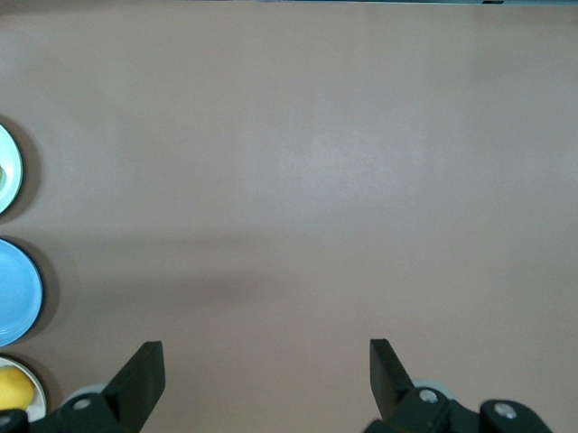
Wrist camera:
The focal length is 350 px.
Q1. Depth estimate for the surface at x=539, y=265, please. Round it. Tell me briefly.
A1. 64 cm or so.

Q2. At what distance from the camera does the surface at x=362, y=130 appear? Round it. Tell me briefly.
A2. Roughly 62 cm from the viewpoint.

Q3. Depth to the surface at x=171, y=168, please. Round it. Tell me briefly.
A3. I'd estimate 62 cm.

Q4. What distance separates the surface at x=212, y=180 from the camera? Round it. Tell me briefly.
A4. Maybe 62 cm.

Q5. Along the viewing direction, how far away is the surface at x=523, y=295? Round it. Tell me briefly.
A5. I'd estimate 65 cm.

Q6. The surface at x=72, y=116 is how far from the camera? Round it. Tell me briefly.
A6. It's 61 cm away.

